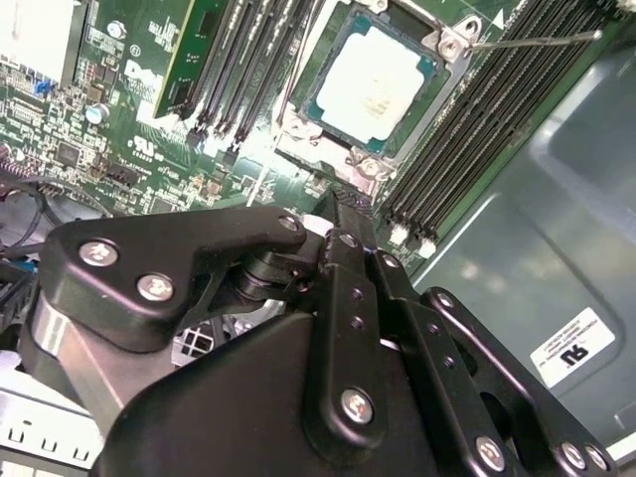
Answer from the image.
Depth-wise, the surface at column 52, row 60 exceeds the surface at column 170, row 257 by 11.3 cm.
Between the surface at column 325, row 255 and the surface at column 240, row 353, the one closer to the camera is the surface at column 240, row 353.
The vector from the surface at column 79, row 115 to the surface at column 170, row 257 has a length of 18.2 cm.
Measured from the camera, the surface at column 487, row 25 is 18.4 cm away.
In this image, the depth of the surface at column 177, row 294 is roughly 7.0 cm.
